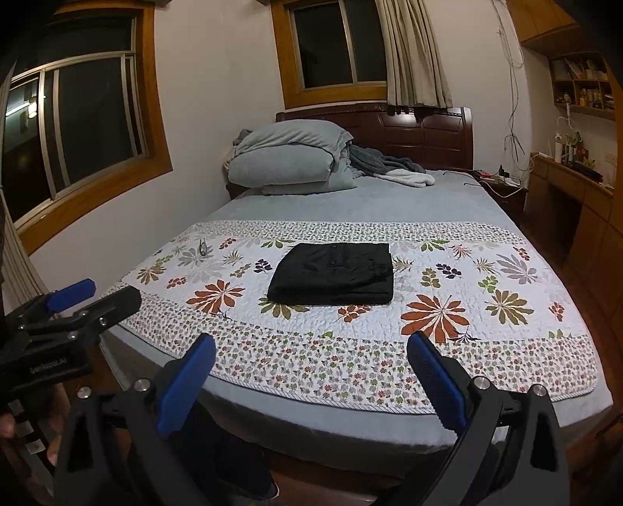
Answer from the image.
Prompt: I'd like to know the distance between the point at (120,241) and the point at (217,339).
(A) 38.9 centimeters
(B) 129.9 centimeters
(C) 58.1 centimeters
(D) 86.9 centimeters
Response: B

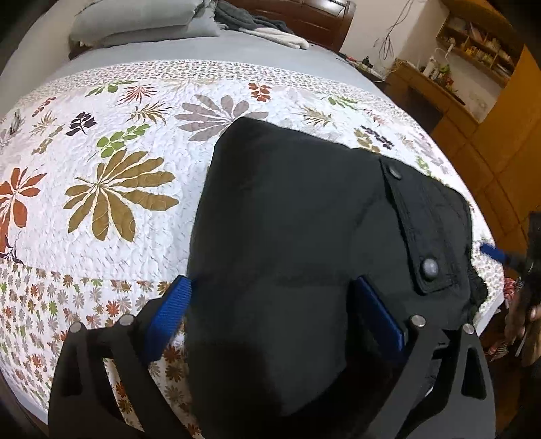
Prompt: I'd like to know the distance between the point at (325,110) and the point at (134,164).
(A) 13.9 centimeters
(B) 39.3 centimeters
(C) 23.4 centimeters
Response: B

